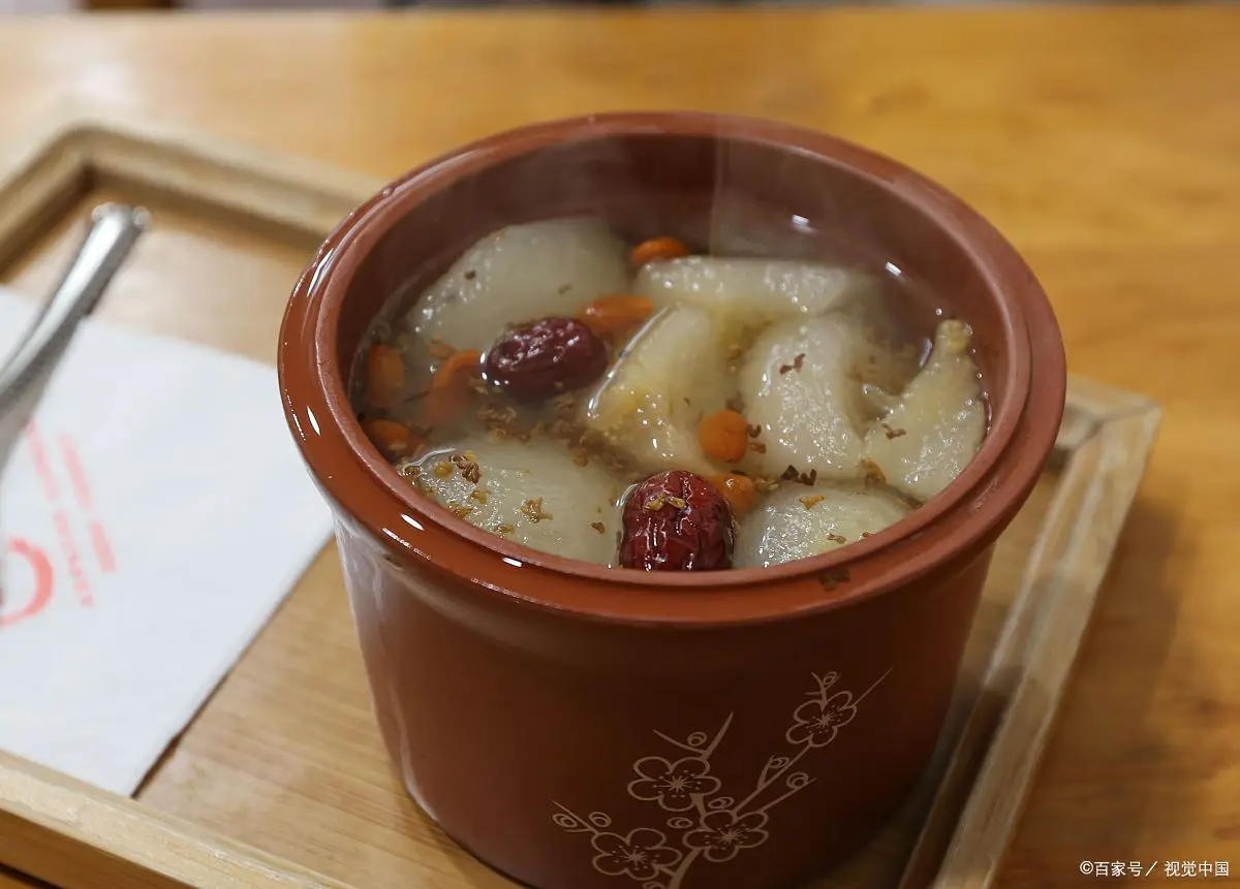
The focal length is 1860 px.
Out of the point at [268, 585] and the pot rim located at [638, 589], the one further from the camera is the point at [268, 585].
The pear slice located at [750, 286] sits 359 millimetres from the camera.
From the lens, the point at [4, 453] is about 410 millimetres away.
